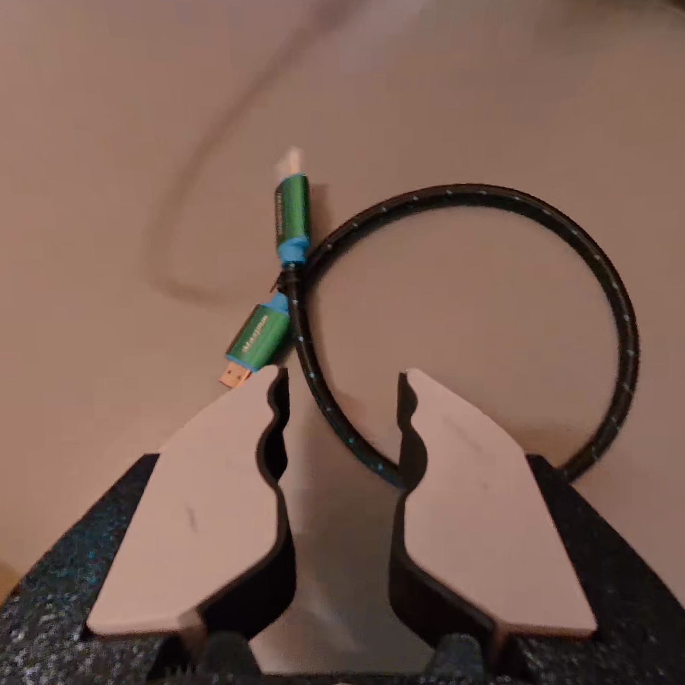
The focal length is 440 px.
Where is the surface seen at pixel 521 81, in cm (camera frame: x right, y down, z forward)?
(8.0, -11.0, 21.7)

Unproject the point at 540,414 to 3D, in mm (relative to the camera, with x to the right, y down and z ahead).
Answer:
(78, 31, 169)

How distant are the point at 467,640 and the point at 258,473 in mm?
47

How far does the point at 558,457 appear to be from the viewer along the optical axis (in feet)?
0.538

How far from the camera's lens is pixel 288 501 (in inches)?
6.40

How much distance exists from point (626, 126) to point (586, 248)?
64mm

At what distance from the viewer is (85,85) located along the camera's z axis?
0.225 meters

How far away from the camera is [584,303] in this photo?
7.21 inches

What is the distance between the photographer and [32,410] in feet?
0.583

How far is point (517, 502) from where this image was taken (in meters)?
0.076

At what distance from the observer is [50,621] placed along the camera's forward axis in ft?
0.184

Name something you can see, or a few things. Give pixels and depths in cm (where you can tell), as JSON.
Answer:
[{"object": "short cable", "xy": [474, 317]}, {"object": "worktop", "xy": [47, 169], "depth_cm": 21.2}]

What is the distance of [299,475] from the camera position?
0.543 ft

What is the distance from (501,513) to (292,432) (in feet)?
0.356
